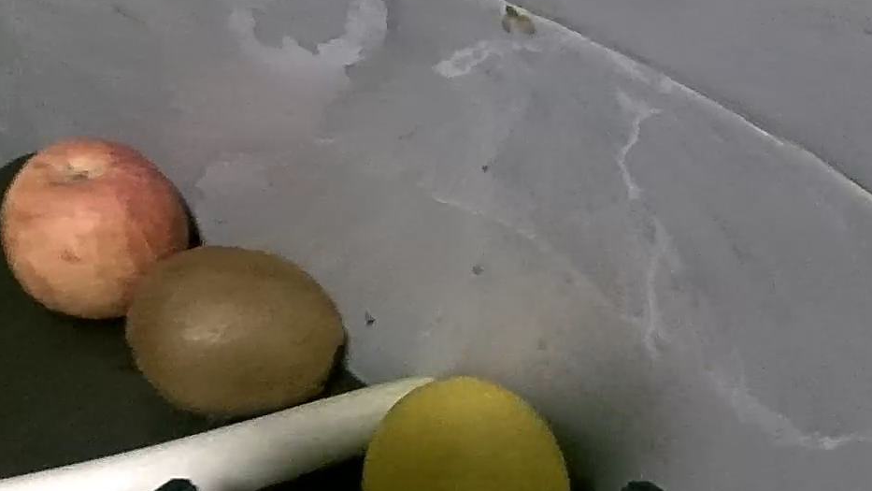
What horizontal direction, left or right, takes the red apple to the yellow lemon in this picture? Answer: Right
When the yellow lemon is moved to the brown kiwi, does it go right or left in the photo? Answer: Left
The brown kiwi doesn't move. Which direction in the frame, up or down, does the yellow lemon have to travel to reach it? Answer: Up
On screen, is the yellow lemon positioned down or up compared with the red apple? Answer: Down
